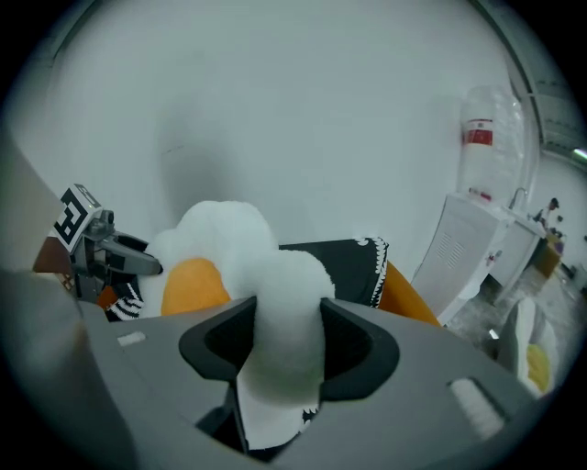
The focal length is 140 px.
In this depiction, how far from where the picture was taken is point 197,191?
1.259 feet

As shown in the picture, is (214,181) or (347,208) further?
(347,208)

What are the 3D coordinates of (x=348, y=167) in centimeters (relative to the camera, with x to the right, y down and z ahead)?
(16.8, -19.2, 37.2)

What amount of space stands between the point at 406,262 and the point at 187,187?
963mm

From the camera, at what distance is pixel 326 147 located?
0.345 m

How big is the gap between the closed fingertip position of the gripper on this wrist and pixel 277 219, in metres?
0.352

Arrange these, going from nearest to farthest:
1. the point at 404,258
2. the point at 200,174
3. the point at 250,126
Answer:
the point at 250,126 < the point at 200,174 < the point at 404,258

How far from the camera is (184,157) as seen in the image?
331 mm

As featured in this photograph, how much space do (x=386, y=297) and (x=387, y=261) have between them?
0.156m

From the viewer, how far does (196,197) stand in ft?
1.290

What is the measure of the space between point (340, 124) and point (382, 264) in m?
0.481

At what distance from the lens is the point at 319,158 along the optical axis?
1.179ft

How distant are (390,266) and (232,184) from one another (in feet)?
2.123

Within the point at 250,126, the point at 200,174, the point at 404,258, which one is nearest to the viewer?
the point at 250,126

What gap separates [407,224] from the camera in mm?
467

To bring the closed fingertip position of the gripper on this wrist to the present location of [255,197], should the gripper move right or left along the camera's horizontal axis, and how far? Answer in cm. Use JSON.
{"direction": "left", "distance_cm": 10.4}

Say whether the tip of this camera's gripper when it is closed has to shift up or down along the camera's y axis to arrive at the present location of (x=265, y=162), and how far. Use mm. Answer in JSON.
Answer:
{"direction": "up", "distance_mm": 249}

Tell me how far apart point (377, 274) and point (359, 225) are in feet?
0.650

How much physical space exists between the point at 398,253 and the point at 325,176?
0.487 m

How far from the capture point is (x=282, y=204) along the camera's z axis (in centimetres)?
42.1

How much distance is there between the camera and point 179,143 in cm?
30.8

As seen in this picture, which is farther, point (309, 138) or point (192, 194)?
point (192, 194)

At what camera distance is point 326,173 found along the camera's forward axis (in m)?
0.380

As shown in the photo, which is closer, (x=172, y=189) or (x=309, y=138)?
(x=309, y=138)

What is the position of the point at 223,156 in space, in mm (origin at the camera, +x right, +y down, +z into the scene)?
(-196, -217, 344)

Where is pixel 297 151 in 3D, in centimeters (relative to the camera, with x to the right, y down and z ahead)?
(1.5, -22.3, 34.9)

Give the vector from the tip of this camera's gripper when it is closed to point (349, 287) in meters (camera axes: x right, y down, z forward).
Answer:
(0.216, 0.147, 0.354)
